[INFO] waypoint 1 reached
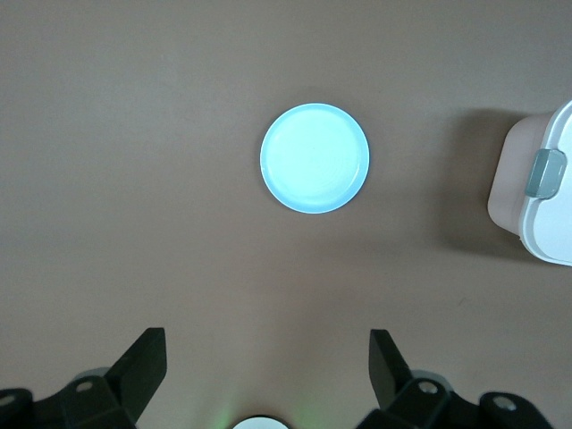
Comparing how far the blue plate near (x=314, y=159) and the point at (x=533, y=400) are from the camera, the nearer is the blue plate near (x=314, y=159).
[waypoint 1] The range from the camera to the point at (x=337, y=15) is 56.1 cm.
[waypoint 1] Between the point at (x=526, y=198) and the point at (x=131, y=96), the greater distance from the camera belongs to the point at (x=131, y=96).
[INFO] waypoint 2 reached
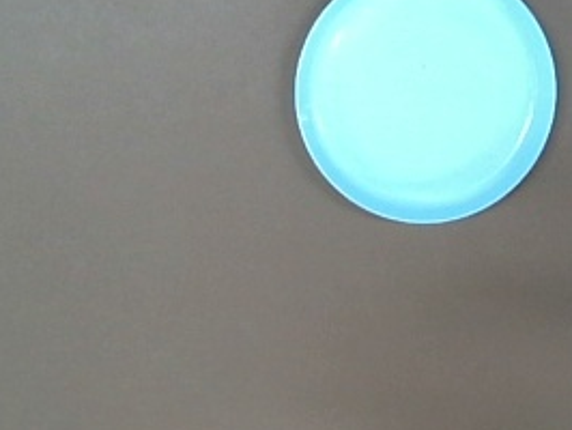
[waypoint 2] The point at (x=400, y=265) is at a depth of 63.2 cm.
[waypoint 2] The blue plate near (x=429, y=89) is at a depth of 60.0 cm.
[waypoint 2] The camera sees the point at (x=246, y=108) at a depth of 62.4 cm.
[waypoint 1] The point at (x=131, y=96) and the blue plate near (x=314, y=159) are 33.3 cm apart.
